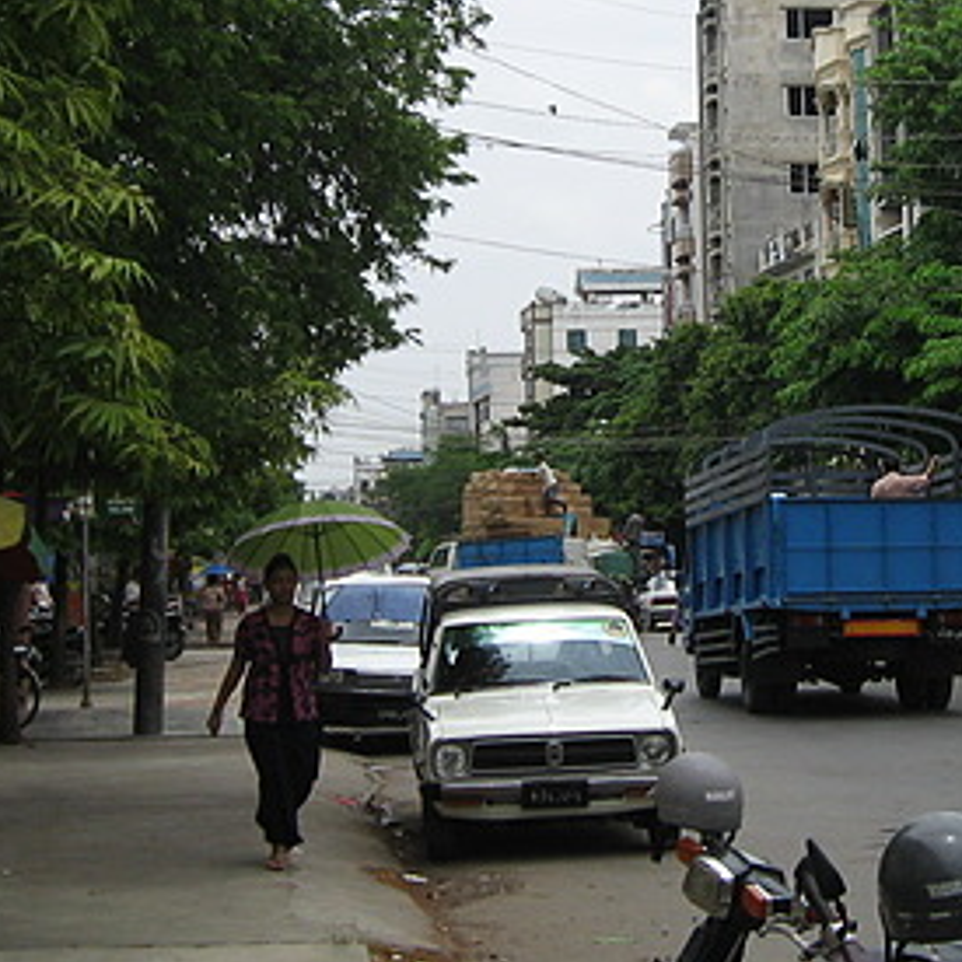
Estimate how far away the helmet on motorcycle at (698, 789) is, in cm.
648.0
